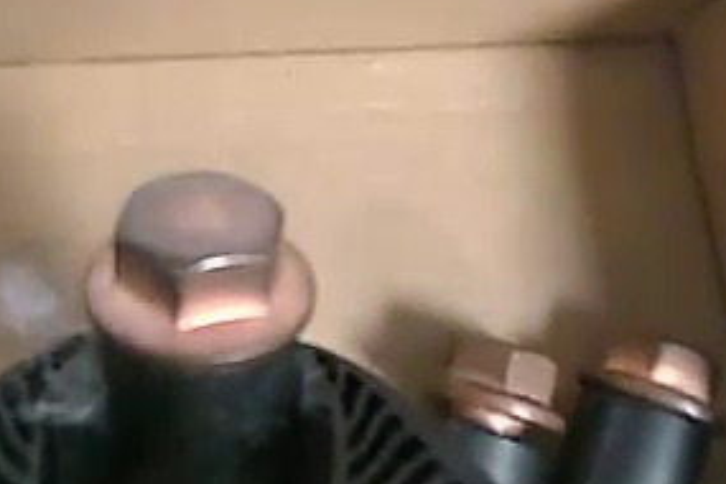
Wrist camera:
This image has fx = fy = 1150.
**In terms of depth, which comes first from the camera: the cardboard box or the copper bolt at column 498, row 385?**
The copper bolt.

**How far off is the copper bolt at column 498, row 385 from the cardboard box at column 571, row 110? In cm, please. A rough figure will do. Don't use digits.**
Five centimetres.

